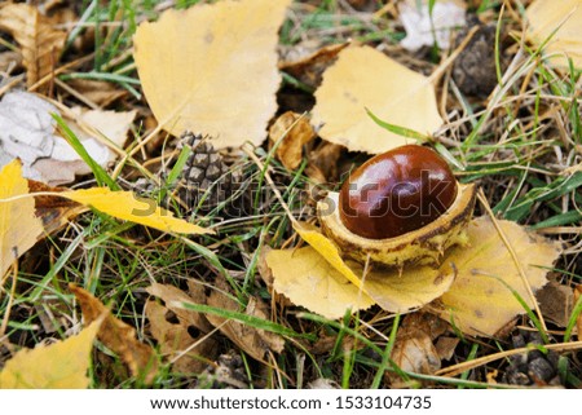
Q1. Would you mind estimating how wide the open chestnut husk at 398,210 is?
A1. 4.5 cm

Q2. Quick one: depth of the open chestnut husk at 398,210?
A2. 27.9 cm

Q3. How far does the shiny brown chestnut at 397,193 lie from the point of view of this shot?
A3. 28.0 cm

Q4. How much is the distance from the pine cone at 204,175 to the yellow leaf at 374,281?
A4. 6.3 cm

